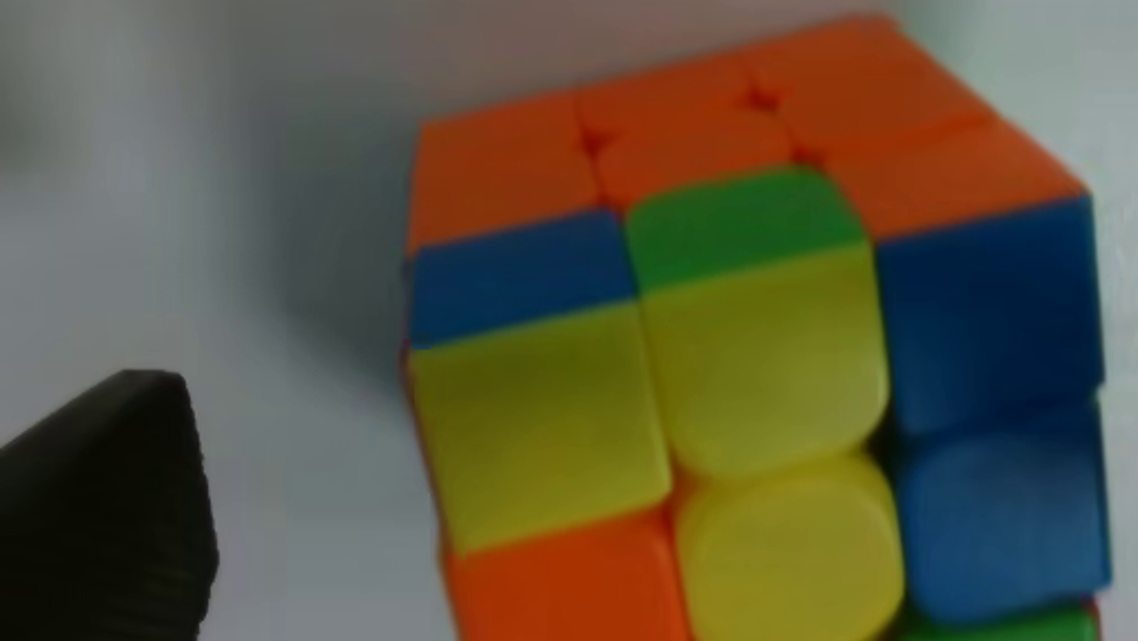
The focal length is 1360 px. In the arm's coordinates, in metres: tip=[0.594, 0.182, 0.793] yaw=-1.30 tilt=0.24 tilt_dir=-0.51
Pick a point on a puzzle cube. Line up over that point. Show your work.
Puzzle cube: at (753, 357)
Where the gripper would land: (765, 455)
Offset right in the picture ≈ -0.003 m
Offset up in the picture ≈ 0.013 m
Picture right, in the arm's axes = (cos(yaw), sin(yaw)) = (cos(-1.30), sin(-1.30)) = (0.267, -0.964)
Picture up, in the arm's axes = (-sin(yaw), cos(yaw)) = (0.964, 0.267)
Move = offset right × picture right + offset up × picture up = -0.003 × (0.267, -0.964) + 0.013 × (0.964, 0.267) = (0.012, 0.006) m
Goal = tip + move = (0.594, 0.182) + (0.012, 0.006) = (0.606, 0.188) m
Length of the move = √(0.012² + 0.006²) = 0.013 m
Already lined up (within 0.02 m)? 0.013 < 0.02, so yes
